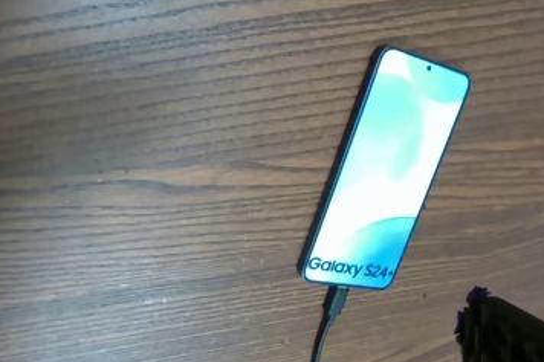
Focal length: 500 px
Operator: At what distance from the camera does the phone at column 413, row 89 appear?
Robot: 30.7 cm
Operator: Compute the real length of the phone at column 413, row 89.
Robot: 15.5 cm
